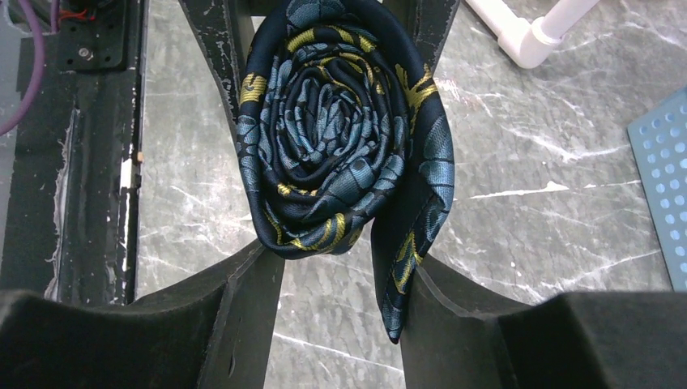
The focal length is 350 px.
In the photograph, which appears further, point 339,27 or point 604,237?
point 604,237

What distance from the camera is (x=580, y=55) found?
1.273 feet

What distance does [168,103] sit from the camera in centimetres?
37.6

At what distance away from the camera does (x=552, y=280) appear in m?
0.335

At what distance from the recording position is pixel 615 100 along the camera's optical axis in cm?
37.6

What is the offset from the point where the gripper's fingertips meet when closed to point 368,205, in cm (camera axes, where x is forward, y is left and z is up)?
(-4.9, -1.1, 1.5)

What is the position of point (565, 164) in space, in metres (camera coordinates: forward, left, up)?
(0.361, -0.222, 0.030)

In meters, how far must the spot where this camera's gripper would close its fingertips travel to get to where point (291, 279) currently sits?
0.203

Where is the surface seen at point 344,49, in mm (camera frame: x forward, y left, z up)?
(113, 2, 46)

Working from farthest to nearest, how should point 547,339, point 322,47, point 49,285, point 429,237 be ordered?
point 49,285, point 322,47, point 429,237, point 547,339

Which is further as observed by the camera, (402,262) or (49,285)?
(49,285)

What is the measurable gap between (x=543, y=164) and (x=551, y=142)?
27mm

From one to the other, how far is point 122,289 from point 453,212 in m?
0.328

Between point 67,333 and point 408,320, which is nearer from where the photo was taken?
point 67,333

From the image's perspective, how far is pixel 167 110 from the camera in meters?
0.374

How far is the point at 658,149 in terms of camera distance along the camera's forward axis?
331mm

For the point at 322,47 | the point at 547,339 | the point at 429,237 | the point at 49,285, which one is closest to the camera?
the point at 547,339

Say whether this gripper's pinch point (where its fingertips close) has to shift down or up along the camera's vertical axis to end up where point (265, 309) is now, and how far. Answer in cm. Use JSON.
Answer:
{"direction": "down", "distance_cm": 1.8}

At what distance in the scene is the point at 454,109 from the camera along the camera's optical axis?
1.227 feet

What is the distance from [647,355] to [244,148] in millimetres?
96

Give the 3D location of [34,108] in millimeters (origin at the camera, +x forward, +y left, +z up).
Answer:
(368, 334, 89)

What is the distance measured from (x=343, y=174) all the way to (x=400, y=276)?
0.112ft

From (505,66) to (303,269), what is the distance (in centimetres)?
30.6

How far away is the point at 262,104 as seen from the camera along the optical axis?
0.354 feet

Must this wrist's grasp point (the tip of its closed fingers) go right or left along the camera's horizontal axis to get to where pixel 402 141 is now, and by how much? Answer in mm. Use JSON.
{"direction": "right", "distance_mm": 21}

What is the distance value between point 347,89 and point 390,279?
0.203 ft

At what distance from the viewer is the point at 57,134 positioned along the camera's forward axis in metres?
0.361
